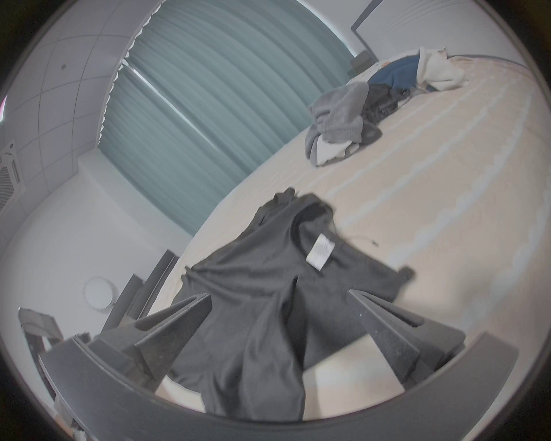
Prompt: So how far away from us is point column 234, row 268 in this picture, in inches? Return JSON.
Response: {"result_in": 11.0}

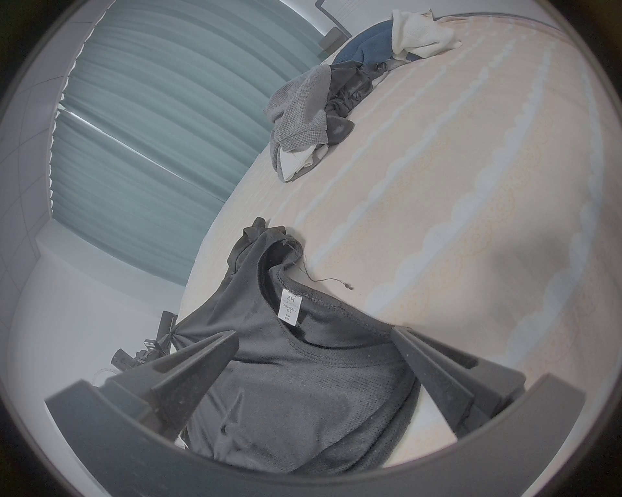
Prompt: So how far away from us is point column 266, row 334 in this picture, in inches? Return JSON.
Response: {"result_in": 6.5}

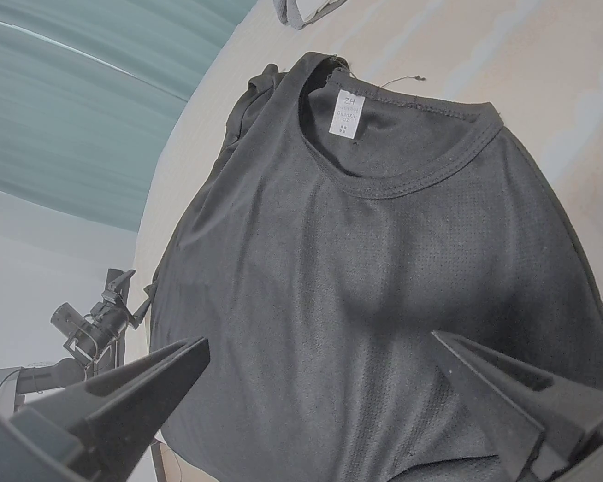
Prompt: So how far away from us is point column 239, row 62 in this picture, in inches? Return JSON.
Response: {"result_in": 19.5}

